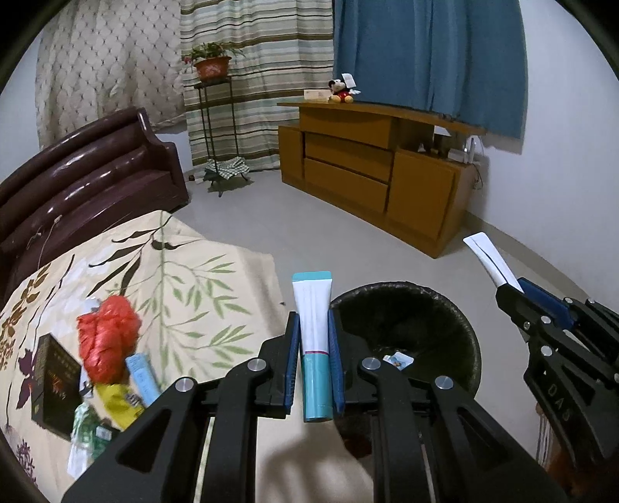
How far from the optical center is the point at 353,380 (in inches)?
2.80

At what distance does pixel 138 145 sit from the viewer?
1.500 metres

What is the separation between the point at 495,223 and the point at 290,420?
5.421 feet

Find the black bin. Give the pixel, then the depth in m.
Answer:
(410, 337), 0.385 m

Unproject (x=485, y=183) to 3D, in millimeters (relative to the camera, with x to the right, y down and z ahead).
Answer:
(1085, -487, 1154)

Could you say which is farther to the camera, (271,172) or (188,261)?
(271,172)

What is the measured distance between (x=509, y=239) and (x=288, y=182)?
1694 millimetres

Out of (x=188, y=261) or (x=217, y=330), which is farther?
(x=188, y=261)

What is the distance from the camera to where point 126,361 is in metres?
0.133

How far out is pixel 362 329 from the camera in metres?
0.385

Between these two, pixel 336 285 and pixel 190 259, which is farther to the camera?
pixel 336 285

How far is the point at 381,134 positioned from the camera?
0.989 meters

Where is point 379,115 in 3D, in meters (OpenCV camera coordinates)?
(0.308, -0.676, 0.935)

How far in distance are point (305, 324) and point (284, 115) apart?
213.1 cm

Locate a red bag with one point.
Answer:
[106, 337]

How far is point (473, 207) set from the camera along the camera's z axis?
1.294m

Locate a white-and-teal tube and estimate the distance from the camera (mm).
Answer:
(313, 340), 107 mm

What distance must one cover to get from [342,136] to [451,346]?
1.194 m

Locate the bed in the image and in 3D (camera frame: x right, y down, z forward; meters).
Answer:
(202, 278), at (-0.115, 0.019, 0.226)

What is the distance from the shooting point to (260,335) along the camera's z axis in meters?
0.179

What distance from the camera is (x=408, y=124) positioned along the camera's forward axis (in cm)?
95.0
